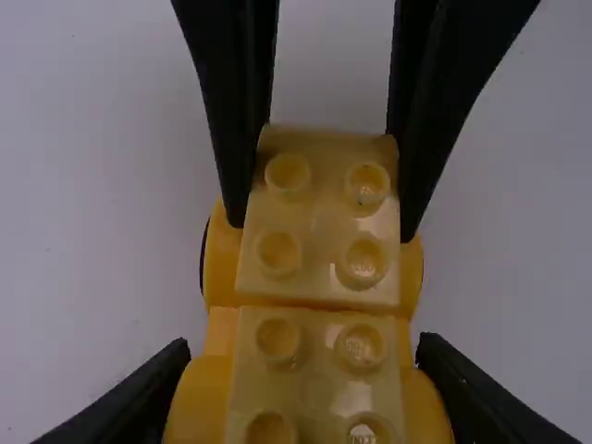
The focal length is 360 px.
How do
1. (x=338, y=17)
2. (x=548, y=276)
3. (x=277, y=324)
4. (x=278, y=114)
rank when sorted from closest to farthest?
(x=277, y=324)
(x=548, y=276)
(x=278, y=114)
(x=338, y=17)

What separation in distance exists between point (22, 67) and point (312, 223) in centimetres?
19.5

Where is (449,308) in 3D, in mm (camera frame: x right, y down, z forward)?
(48, 27, 119)

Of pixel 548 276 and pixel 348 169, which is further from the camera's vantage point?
pixel 548 276

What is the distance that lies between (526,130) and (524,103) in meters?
0.022

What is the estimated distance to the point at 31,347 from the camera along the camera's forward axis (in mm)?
106

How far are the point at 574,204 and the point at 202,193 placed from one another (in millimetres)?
152

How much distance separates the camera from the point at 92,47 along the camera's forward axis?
19.4 cm

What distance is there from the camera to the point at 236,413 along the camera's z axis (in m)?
0.063

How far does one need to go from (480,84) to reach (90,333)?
12.1cm

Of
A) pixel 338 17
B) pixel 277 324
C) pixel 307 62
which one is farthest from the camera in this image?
pixel 338 17

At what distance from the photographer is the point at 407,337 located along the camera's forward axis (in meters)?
0.083

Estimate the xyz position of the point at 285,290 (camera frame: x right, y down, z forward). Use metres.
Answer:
(-0.004, 0.013, 0.071)

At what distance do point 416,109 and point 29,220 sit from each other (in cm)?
13.9

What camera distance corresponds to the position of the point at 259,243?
7.3cm

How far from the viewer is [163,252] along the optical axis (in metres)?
0.126

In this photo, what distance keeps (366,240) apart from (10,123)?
0.567 ft

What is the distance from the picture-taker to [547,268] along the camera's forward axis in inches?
5.10

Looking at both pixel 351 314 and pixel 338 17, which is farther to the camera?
pixel 338 17

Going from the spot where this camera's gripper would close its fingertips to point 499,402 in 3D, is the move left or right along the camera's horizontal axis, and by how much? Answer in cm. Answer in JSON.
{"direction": "right", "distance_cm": 3.3}

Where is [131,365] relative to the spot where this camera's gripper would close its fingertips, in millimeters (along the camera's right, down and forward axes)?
(-51, 7, 10)

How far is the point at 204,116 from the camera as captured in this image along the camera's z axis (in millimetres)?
167

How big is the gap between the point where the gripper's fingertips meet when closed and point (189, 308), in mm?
43

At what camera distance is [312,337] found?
2.74 inches

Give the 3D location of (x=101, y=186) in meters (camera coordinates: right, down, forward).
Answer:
(-0.080, -0.015, 0.141)

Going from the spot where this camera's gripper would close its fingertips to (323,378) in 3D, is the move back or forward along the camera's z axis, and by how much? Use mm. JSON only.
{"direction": "back", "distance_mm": 29}

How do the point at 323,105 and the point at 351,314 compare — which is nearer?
the point at 351,314
